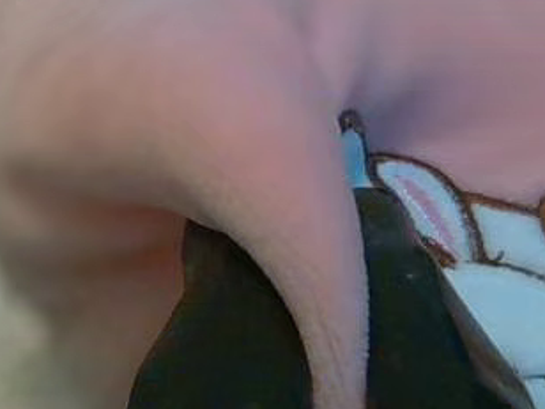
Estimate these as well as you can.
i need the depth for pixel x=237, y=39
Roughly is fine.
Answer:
around 9 centimeters
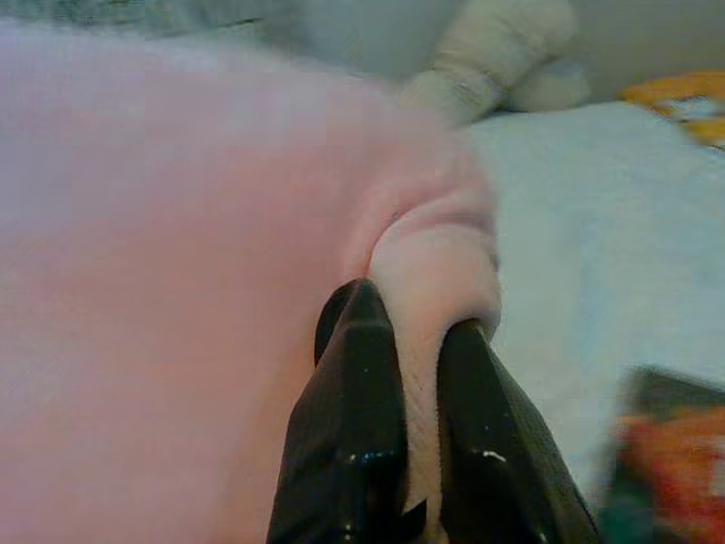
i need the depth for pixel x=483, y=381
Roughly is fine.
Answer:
around 6 centimeters
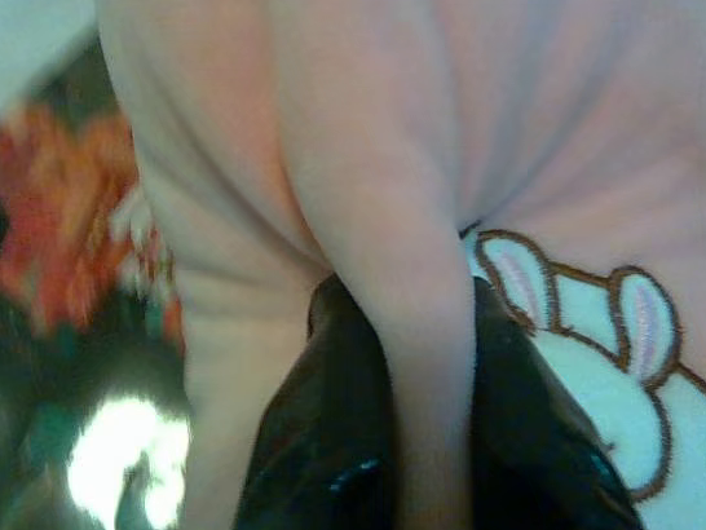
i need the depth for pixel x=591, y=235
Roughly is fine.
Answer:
around 11 centimeters
